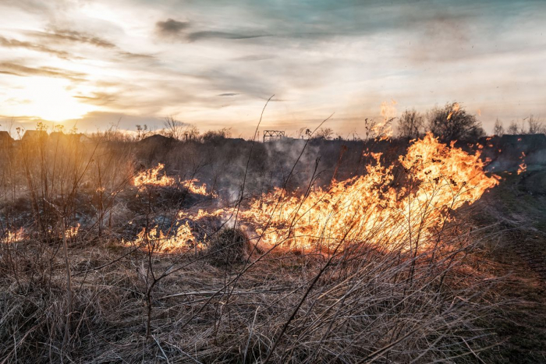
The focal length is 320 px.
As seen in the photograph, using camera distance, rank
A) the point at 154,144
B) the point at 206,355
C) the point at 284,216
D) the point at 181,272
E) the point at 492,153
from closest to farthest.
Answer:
the point at 206,355 → the point at 181,272 → the point at 284,216 → the point at 154,144 → the point at 492,153

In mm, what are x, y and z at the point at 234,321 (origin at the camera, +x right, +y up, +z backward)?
(-346, -1250, -2900)

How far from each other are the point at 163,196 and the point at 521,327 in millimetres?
11051

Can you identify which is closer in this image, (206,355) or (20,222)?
(206,355)

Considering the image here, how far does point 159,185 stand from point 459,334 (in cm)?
1166

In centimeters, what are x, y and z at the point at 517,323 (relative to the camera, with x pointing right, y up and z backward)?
(235, -136, -311)

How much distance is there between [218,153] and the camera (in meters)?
24.3

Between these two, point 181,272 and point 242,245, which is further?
point 242,245

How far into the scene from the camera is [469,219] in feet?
26.0

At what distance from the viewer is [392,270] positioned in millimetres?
2523

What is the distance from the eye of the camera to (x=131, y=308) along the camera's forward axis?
3.20 m

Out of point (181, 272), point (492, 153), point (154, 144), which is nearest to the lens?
point (181, 272)

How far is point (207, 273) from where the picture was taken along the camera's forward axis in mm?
4453

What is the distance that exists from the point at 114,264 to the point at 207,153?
18434 millimetres

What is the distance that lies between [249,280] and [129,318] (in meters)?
1.60

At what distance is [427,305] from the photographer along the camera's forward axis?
2770mm

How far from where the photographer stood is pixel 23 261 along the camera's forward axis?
353cm

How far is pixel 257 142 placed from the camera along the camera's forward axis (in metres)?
30.5

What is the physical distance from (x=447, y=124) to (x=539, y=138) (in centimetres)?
1497

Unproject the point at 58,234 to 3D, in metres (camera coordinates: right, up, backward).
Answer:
(-2.82, -0.69, -4.25)

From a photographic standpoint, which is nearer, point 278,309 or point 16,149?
point 278,309

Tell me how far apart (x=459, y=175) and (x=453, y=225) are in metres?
3.97

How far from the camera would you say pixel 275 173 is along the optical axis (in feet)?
63.3
